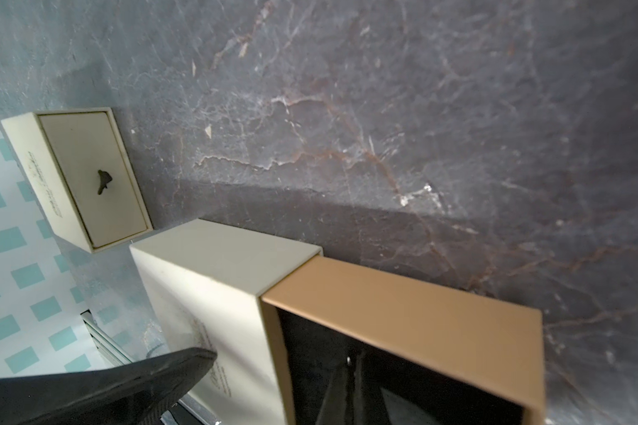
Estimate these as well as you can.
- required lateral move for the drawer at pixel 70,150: left
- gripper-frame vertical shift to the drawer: up by 0.053 metres
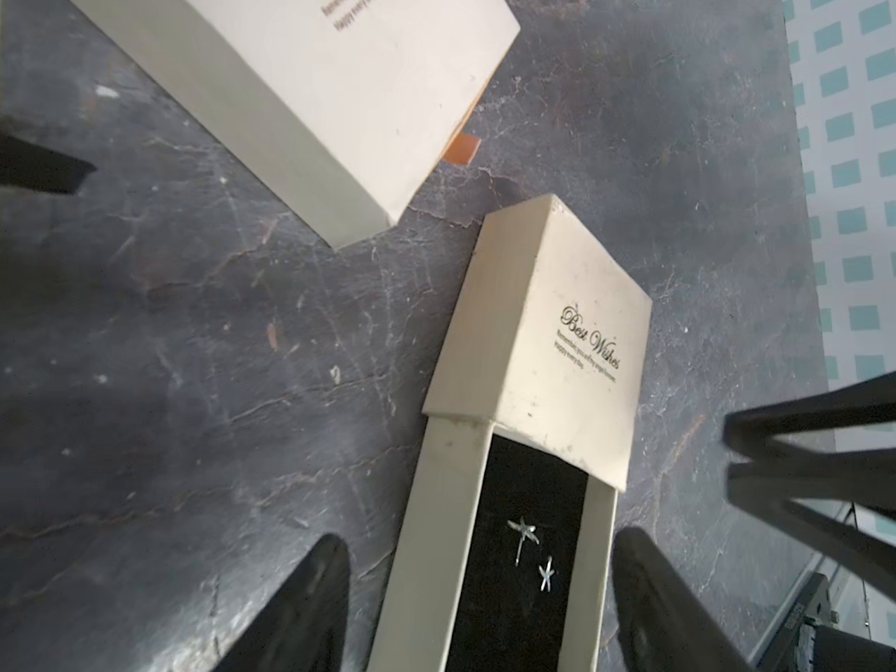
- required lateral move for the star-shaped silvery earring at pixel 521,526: right
